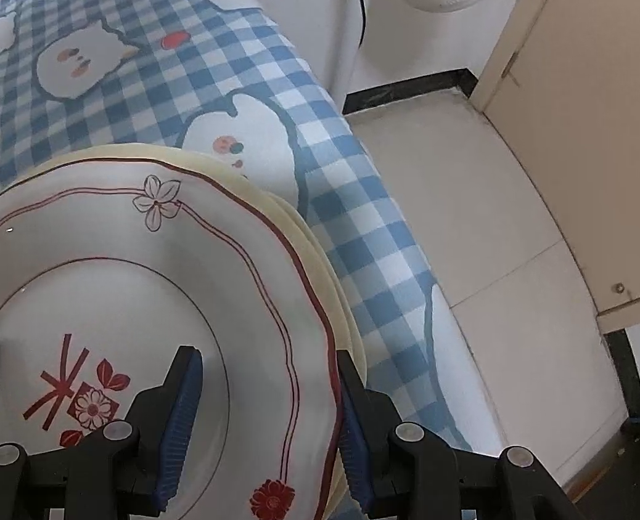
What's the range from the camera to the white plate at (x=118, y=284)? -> 12.7cm.
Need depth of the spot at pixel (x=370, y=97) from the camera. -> 107.1cm.
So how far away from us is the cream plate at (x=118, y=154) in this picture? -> 12.7cm.
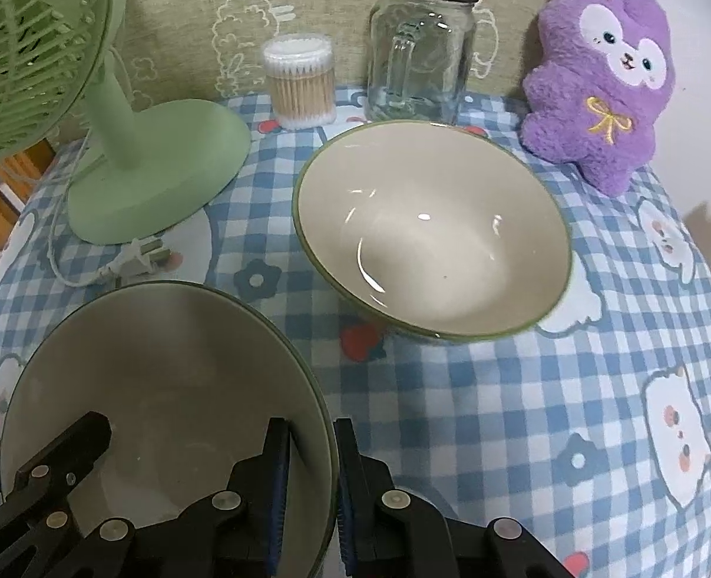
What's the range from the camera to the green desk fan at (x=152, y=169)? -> 23.4cm.
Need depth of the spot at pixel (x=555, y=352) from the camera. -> 19.2cm.
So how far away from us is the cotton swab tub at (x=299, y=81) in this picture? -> 24.5cm.
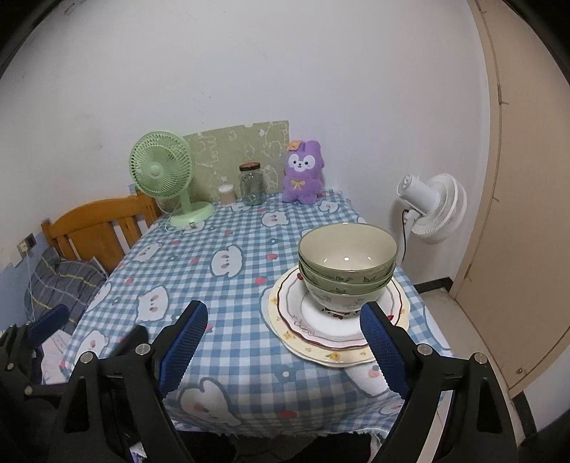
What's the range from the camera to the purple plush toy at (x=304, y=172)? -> 67.8cm.
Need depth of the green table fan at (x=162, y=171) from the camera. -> 52.4cm.
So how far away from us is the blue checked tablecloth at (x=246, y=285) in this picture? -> 40.7cm.
